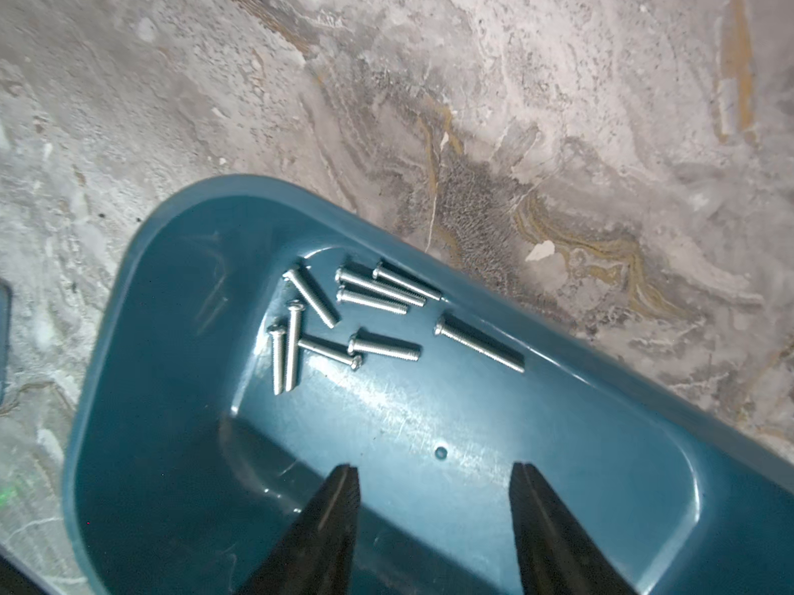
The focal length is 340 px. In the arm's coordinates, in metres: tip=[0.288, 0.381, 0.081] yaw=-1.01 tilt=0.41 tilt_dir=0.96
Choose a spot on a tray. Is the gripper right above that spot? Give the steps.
Tray: pixel (158, 462)
Spot straight below the gripper: (463, 393)
Offset right in the image ≈ -0.128 m
Offset up in the image ≈ -0.023 m
Image right, in the arm's axes = (cos(yaw), sin(yaw)) = (cos(-1.01), sin(-1.01)) = (0.532, -0.847)
Image up, in the arm's axes = (-sin(yaw), cos(yaw)) = (0.847, 0.532)
Move = offset right * image right + offset up * image up = -0.128 * (0.532, -0.847) + (-0.023) * (0.847, 0.532) = (-0.088, 0.096) m
Goal = tip + move = (0.288, 0.381) + (-0.088, 0.096) = (0.200, 0.477) m
Distance to move = sqrt((-0.088)^2 + 0.096^2) = 0.130 m
Lined up (within 0.02 m)? 0.130 >= 0.02, so no
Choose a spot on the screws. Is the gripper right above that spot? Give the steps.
Screws: pixel (387, 348)
Spot straight below the gripper: (463, 393)
Offset right in the image ≈ -0.036 m
Offset up in the image ≈ 0.019 m
Image right, in the arm's axes = (cos(yaw), sin(yaw)) = (cos(-1.01), sin(-1.01)) = (0.532, -0.847)
Image up, in the arm's axes = (-sin(yaw), cos(yaw)) = (0.847, 0.532)
Move = offset right * image right + offset up * image up = -0.036 * (0.532, -0.847) + 0.019 * (0.847, 0.532) = (-0.003, 0.041) m
Goal = tip + move = (0.288, 0.381) + (-0.003, 0.041) = (0.285, 0.422) m
Distance to move = sqrt((-0.003)^2 + 0.041^2) = 0.041 m
Lined up (within 0.02 m)? 0.041 >= 0.02, so no
